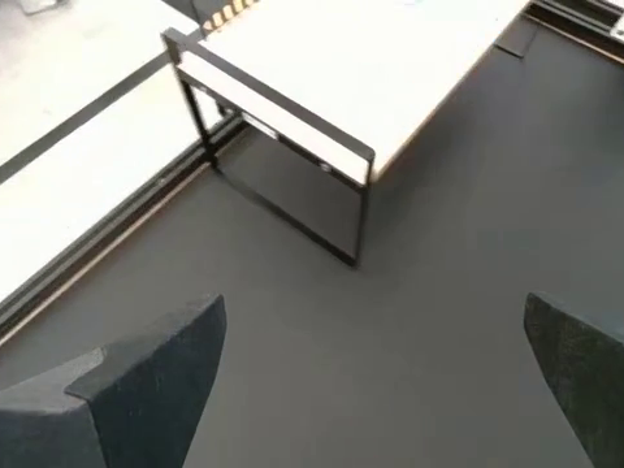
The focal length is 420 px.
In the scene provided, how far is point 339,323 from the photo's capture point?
41.0 centimetres

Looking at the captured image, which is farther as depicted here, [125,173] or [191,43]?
[125,173]

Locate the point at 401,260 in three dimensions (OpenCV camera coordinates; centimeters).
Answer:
(9.4, 2.8, 43.9)

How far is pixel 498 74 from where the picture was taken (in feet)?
1.815

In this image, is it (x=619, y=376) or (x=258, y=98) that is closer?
(x=619, y=376)

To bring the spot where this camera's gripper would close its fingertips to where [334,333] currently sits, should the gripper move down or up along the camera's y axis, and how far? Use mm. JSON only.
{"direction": "down", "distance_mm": 76}

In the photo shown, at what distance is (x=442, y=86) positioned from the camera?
0.347 metres

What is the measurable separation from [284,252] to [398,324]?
139 millimetres

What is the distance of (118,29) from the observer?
1.919 m

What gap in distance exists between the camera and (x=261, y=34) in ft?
1.247

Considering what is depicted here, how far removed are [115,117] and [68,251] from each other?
144.1cm

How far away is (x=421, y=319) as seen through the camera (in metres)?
0.409

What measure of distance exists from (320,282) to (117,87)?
1679mm

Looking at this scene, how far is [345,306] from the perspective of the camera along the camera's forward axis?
1.371 feet

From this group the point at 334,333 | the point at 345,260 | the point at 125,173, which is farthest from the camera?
the point at 125,173

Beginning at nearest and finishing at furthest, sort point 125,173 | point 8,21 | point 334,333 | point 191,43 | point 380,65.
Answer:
1. point 191,43
2. point 380,65
3. point 334,333
4. point 125,173
5. point 8,21

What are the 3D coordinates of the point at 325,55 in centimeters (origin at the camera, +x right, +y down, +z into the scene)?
(1.2, -15.5, 36.7)

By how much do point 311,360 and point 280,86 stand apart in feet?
0.808

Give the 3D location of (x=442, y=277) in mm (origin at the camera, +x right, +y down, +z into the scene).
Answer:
(135, 45, 427)

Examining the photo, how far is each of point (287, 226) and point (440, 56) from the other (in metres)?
0.225

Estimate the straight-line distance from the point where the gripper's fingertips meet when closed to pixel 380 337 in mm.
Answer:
308

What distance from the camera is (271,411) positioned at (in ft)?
1.231

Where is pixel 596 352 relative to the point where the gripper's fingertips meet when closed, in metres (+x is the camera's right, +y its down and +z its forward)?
(0.038, 0.003, -0.032)

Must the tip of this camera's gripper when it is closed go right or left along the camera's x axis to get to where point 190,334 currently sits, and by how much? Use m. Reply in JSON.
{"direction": "left", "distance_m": 0.040}

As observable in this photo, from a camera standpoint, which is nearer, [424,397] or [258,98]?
[258,98]

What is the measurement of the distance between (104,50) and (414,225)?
1898 mm

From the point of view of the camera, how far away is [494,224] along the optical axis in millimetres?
453
